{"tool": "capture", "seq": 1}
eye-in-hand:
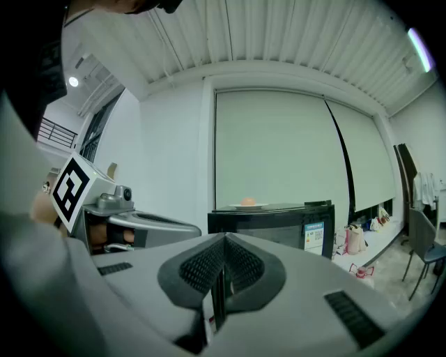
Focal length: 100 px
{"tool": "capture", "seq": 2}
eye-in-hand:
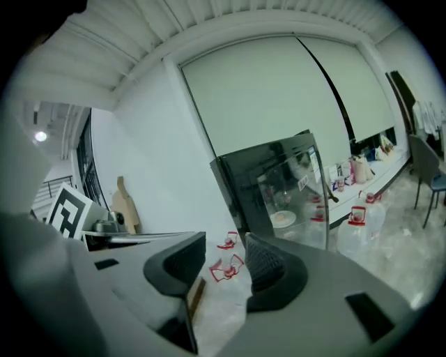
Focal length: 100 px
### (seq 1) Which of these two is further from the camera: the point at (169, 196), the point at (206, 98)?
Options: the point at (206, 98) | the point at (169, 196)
the point at (206, 98)

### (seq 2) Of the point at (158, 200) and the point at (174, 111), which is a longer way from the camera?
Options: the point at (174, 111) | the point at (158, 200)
the point at (158, 200)

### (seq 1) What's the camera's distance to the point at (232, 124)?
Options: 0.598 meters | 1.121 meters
1.121 meters

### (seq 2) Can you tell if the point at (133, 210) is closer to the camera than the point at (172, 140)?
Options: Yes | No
No

